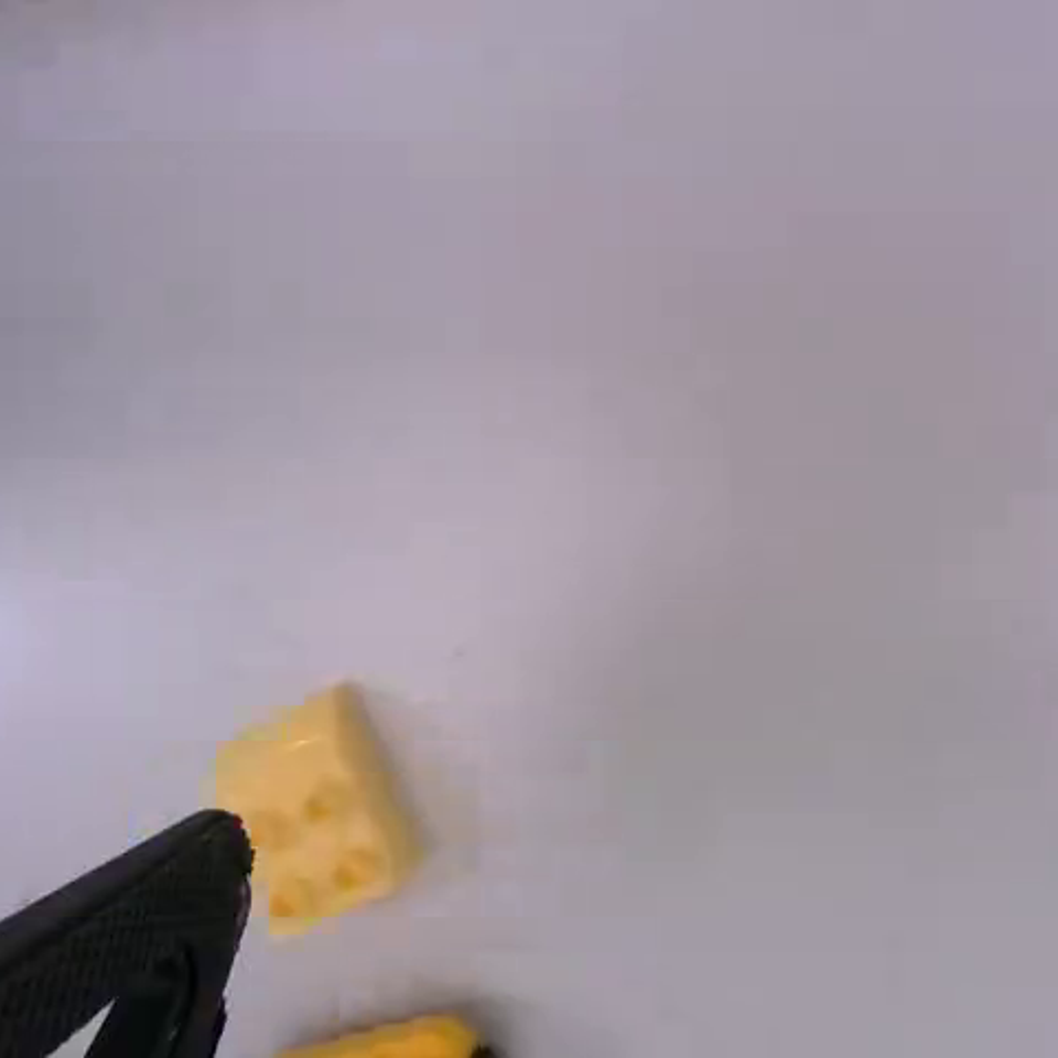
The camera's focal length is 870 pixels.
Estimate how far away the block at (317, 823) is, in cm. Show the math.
Physical size ≈ 4.4 cm
Endpoints: (275, 720), (351, 906)
Apparent size = √((351 - 275)² + (906 - 720)²) = 201 px
Distance from the camera = focal length × physical size / apparent size = 870 × 4.4 / 201 = 19.0 cm
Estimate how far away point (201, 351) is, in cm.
21.1
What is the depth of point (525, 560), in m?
0.208
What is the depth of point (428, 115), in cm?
21.0
